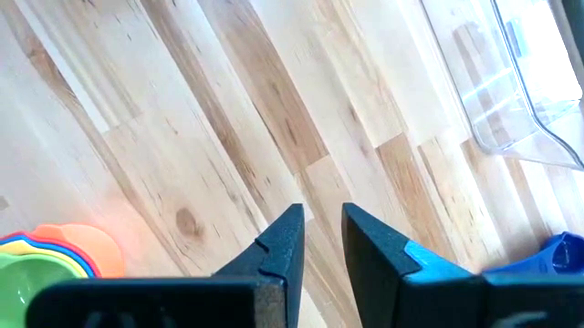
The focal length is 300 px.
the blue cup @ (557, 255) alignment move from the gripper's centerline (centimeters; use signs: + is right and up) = 30, -17
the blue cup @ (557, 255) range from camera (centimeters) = 35
